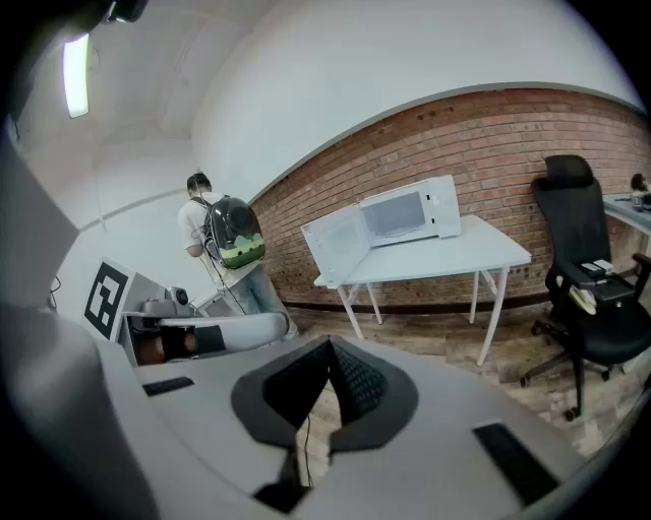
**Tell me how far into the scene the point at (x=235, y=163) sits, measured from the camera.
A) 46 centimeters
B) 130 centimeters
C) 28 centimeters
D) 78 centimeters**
B) 130 centimeters

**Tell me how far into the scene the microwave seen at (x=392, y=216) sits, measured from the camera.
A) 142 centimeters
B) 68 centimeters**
B) 68 centimeters

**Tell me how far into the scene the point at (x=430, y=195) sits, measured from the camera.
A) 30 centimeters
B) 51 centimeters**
B) 51 centimeters

